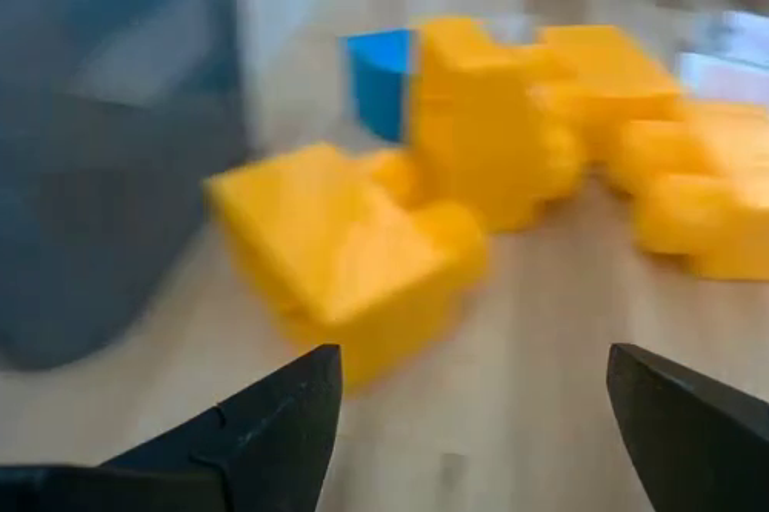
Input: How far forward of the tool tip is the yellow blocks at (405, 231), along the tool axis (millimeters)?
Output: approx. 31 millimeters
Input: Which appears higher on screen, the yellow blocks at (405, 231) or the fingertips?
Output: the yellow blocks at (405, 231)
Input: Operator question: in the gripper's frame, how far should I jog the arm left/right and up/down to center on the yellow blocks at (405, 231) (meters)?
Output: 0.018 meters left / 0.023 meters up
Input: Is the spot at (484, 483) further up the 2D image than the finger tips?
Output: no
